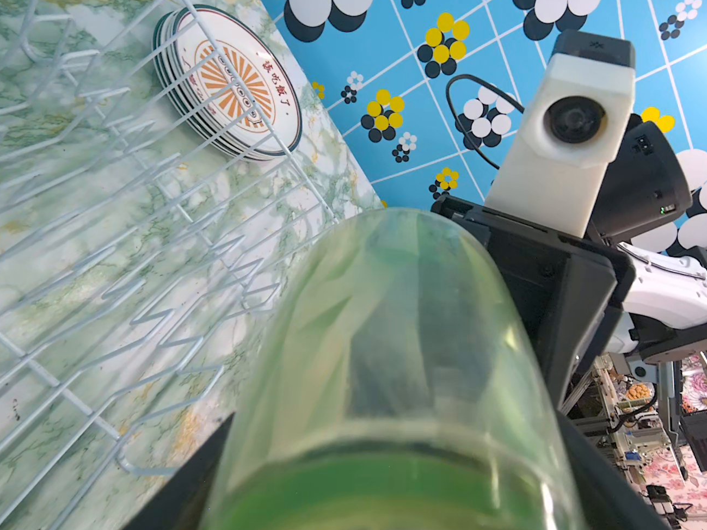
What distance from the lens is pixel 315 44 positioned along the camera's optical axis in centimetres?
64.6

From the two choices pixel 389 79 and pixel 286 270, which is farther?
pixel 389 79

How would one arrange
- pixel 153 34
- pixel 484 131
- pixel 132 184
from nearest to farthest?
pixel 132 184, pixel 153 34, pixel 484 131

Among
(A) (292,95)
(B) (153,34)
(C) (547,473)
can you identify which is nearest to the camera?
(C) (547,473)

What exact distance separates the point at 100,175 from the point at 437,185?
0.57 metres

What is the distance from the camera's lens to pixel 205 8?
41.4 cm

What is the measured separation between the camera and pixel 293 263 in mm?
484

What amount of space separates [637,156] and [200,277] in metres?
0.37

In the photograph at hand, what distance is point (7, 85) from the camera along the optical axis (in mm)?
288

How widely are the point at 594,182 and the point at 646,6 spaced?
57.1 centimetres

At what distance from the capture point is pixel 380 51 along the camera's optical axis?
2.034ft

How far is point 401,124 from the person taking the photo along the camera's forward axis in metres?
0.68

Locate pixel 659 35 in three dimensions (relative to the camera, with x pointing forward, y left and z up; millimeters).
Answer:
(480, -472, 329)

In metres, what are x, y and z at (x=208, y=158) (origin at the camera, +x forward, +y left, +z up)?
(0.417, 0.158, 0.113)

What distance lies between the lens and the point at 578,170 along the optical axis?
14.2cm

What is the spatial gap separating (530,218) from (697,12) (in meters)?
0.61

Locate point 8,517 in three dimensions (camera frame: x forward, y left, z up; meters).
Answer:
(0.247, 0.189, -0.129)

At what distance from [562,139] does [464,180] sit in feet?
1.96

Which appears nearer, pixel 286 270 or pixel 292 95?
pixel 286 270

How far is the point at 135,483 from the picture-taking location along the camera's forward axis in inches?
11.68

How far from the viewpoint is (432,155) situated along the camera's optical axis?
699mm

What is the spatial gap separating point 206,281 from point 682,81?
0.73 m

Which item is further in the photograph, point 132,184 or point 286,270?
point 286,270
